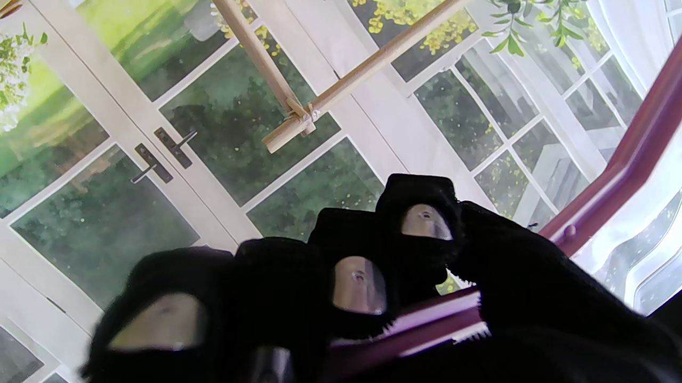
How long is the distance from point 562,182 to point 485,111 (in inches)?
7.80

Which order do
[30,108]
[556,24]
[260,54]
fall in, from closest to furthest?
[260,54] → [30,108] → [556,24]

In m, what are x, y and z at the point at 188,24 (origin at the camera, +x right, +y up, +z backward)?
(-0.217, 0.260, -0.444)

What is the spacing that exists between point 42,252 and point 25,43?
1.052 feet

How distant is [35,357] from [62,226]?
237 mm

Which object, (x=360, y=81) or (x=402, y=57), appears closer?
(x=360, y=81)

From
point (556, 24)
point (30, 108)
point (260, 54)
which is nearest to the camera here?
point (260, 54)

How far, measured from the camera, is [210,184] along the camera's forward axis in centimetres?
48.0

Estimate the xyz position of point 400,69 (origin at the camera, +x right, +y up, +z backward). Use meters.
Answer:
(0.121, 0.210, -0.495)

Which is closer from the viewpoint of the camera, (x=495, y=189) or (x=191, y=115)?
(x=191, y=115)

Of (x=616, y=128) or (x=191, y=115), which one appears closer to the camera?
(x=191, y=115)

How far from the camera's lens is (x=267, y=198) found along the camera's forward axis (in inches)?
19.27

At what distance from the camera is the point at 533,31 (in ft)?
1.722

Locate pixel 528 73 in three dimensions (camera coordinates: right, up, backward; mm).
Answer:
(362, 219, -525)

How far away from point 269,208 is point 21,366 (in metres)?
0.502

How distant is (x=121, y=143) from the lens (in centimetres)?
45.9

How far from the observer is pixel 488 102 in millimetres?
517

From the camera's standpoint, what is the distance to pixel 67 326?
0.487 m

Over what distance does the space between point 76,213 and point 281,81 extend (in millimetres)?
438

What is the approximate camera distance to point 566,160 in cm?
53.2

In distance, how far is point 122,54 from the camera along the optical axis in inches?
17.38

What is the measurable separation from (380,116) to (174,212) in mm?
381

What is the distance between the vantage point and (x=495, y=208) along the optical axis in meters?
0.525
